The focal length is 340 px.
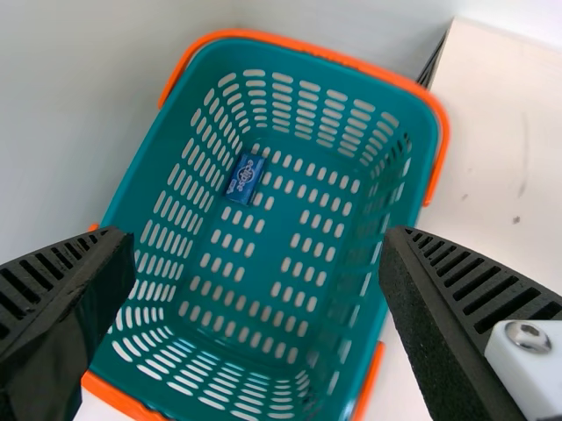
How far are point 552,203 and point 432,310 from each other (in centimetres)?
38.0

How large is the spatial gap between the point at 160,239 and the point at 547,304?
0.369 m

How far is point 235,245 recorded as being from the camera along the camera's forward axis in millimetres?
492

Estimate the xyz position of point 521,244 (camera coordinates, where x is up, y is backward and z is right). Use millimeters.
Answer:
(-40, -350, 248)

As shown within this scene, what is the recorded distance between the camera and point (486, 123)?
1.259 feet

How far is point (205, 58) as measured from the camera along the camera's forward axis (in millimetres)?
345

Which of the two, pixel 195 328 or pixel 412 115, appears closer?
pixel 412 115

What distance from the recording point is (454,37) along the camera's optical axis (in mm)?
411

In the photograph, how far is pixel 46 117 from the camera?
32.8 centimetres

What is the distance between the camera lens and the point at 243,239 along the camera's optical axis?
1.621 ft

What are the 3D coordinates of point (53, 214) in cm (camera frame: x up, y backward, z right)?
(-1.0, -36.2, -24.3)

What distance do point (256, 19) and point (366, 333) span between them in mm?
484

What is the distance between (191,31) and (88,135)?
0.672 ft

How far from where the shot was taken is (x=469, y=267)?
0.291ft

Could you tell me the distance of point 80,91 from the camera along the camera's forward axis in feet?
1.147

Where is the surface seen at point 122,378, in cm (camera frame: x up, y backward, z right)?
(-14.7, -28.6, -13.4)

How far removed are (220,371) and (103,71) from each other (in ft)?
1.176

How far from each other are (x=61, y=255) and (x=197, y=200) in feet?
1.154

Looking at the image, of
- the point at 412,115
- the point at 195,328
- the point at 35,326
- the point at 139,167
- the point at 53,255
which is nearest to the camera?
the point at 35,326

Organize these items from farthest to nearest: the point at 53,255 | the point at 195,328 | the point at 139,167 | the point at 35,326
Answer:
1. the point at 195,328
2. the point at 139,167
3. the point at 53,255
4. the point at 35,326

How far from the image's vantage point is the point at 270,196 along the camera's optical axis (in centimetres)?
51.0

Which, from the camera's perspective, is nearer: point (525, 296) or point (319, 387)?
point (525, 296)

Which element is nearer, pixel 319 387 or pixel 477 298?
pixel 477 298
